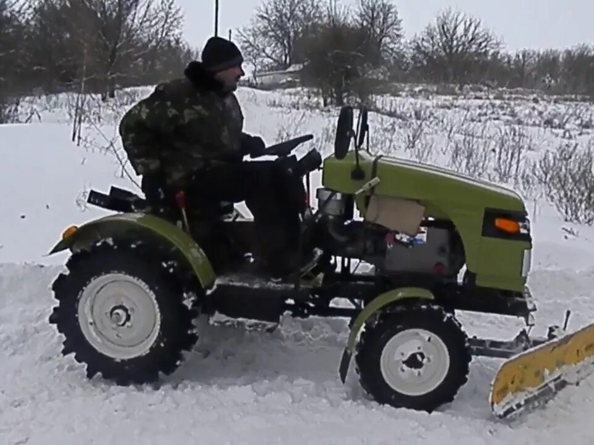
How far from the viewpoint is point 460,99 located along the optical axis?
23931mm

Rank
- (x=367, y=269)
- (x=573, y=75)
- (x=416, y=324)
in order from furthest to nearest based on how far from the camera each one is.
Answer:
1. (x=573, y=75)
2. (x=367, y=269)
3. (x=416, y=324)

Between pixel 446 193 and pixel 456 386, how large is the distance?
94 cm

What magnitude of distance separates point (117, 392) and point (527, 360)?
1990mm

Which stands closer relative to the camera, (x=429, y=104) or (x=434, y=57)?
(x=429, y=104)

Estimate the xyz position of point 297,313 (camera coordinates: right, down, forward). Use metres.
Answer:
(0.00, 0.49, 3.97)

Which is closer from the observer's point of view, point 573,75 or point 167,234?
point 167,234

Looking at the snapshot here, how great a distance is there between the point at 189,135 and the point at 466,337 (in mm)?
1753

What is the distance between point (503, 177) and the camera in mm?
9007

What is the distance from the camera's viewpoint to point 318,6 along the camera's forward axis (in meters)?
31.5

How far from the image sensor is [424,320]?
3481 millimetres

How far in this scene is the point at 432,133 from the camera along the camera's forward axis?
13.5m

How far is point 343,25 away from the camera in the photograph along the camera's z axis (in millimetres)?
20213

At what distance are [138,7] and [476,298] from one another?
59.0 feet

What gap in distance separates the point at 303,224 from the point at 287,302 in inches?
16.9

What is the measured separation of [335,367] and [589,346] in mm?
1359

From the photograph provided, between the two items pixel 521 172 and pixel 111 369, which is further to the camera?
pixel 521 172

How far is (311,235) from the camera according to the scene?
3968 millimetres

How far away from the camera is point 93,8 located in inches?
714

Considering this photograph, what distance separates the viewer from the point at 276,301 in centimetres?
376

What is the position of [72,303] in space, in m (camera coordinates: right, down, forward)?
(-1.14, 0.41, 3.75)

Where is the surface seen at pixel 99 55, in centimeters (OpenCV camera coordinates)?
(-490, -414, 1829)

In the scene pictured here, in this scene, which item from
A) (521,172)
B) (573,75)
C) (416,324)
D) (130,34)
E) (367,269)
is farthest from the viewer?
(573,75)
